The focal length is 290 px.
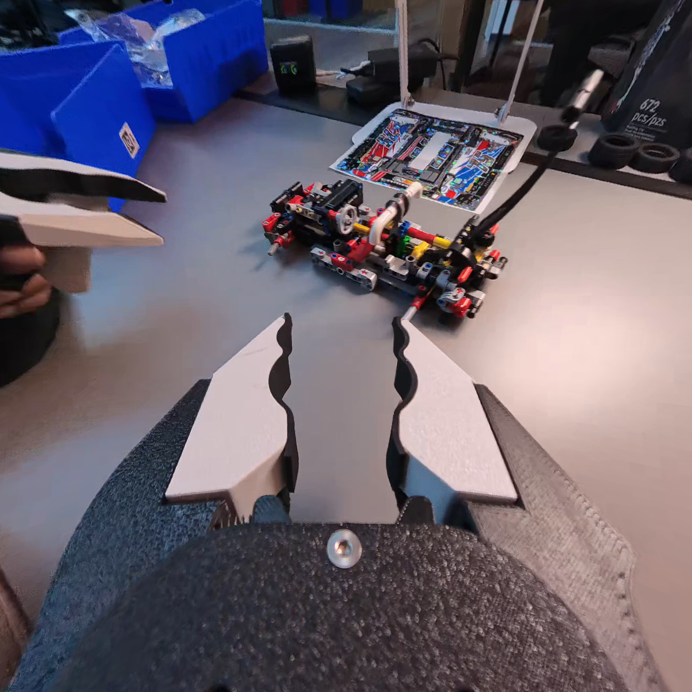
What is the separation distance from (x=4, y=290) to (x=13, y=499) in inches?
5.34

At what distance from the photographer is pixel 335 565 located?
0.048 metres

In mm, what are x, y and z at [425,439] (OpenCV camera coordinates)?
(20, 24, 74)

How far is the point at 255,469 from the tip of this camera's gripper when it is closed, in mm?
99

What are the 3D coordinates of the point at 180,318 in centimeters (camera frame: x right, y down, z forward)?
(-15.1, -2.5, 26.5)

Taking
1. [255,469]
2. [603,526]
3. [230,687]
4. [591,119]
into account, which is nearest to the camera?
[230,687]

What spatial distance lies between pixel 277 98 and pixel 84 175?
1.545 ft

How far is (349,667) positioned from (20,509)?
265mm

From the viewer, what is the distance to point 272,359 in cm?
10.2

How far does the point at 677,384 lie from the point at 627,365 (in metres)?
0.030

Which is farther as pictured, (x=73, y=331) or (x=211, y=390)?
(x=73, y=331)

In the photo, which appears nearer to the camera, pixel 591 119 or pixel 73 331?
pixel 73 331

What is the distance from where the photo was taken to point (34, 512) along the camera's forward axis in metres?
0.185

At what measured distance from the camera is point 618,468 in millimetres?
176

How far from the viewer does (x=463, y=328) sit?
23.9cm

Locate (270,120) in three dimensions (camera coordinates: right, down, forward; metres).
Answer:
(-0.125, -0.375, 0.482)

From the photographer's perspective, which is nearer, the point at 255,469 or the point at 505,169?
the point at 255,469

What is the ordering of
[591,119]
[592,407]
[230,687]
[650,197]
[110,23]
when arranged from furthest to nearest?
[110,23] → [591,119] → [650,197] → [592,407] → [230,687]

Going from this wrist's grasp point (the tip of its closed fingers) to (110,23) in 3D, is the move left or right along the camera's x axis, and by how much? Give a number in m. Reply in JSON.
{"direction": "left", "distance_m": 0.405}

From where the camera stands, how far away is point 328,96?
0.519 meters

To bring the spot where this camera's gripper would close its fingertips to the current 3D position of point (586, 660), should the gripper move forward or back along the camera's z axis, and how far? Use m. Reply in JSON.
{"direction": "back", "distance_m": 0.114}

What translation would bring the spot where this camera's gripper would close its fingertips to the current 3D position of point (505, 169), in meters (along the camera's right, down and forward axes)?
(0.192, -0.199, 0.197)

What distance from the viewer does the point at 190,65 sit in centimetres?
45.3

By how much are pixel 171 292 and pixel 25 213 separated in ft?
0.417

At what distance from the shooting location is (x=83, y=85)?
0.316 metres

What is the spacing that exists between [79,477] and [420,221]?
36.5 cm

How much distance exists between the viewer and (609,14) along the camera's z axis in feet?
4.579
